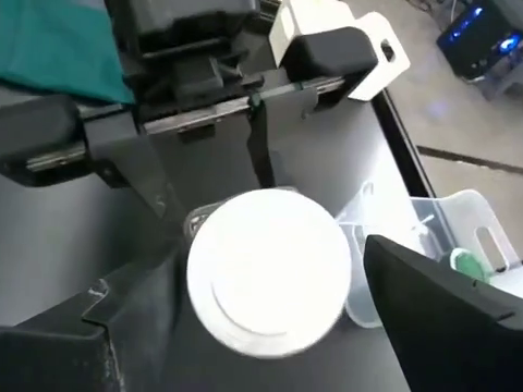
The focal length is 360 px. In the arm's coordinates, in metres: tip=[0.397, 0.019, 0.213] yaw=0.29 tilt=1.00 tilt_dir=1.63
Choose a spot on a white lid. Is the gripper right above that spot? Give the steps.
White lid: pixel (268, 270)
Spot straight below the gripper: (284, 254)
Offset right in the picture ≈ -0.011 m
Offset up in the picture ≈ -0.011 m
Picture right, in the arm's axes = (cos(yaw), sin(yaw)) = (cos(0.29), sin(0.29)) = (0.958, 0.286)
Picture up, in the arm's axes = (-sin(yaw), cos(yaw)) = (-0.286, 0.958)
Move = offset right · picture right + offset up · picture up = -0.011 · (0.958, 0.286) + (-0.011) · (-0.286, 0.958) = (-0.007, -0.014) m
Target = tip + move = (0.397, 0.019) + (-0.007, -0.014) = (0.390, 0.005) m
Distance to move = √((-0.007)² + (-0.014)²) = 0.016 m
Lined up (within 0.02 m)? 0.016 < 0.02, so yes
